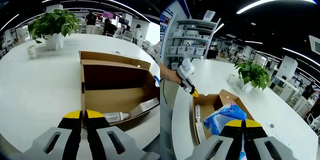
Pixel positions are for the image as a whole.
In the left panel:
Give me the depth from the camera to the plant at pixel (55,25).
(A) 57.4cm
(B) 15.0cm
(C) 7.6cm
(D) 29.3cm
D
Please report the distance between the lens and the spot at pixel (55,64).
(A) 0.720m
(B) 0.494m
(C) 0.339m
C
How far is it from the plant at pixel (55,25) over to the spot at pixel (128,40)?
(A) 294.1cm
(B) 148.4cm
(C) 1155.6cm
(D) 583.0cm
A
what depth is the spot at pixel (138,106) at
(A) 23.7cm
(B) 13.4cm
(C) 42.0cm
B
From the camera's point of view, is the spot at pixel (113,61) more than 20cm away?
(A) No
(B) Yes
B
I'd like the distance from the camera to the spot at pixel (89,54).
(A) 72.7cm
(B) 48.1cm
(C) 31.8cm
C
